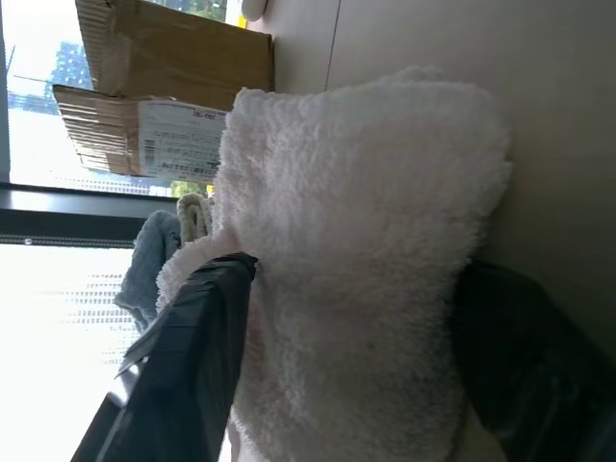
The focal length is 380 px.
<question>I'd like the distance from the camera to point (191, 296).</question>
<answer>Roughly 7.4 centimeters from the viewpoint.</answer>
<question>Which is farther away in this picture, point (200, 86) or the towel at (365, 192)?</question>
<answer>Probably point (200, 86).</answer>
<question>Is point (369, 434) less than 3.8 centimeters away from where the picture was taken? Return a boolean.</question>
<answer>False</answer>
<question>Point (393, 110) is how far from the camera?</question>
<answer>Close to 7.7 centimeters.</answer>
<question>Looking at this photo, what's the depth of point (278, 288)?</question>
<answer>About 10.1 centimeters.</answer>
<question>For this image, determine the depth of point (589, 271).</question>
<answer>Roughly 6.4 centimeters from the viewpoint.</answer>
